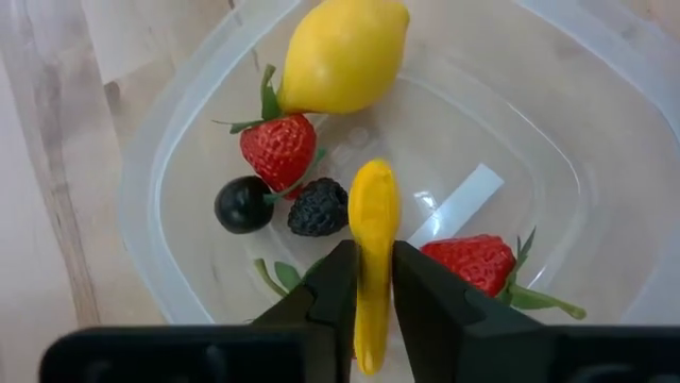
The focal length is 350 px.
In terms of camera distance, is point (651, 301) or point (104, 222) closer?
point (651, 301)

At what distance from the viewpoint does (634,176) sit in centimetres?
16.3

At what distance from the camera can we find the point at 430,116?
180mm

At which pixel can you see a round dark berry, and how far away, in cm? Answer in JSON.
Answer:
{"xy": [243, 204], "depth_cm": 14.7}

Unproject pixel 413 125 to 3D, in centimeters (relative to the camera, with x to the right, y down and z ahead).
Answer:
(3.7, -3.5, 17.9)

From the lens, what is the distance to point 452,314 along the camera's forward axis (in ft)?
0.20

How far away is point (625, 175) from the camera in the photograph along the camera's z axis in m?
0.16

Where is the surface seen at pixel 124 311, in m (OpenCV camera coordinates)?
(-0.117, 0.063, 0.182)

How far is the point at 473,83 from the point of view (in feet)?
0.60

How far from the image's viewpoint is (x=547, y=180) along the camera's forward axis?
0.546ft

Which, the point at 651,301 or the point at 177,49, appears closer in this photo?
the point at 651,301

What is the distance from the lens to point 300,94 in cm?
15.0

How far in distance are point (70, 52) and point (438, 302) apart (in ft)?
0.91

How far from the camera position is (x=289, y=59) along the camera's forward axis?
5.93 inches

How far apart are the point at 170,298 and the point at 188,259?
2.2 cm

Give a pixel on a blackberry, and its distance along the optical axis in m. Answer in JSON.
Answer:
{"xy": [318, 207], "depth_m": 0.141}

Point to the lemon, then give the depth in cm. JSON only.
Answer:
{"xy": [342, 55], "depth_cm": 14.2}

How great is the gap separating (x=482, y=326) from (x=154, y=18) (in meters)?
0.25

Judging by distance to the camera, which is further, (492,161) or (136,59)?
(136,59)

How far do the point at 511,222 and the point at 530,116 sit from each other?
56 mm
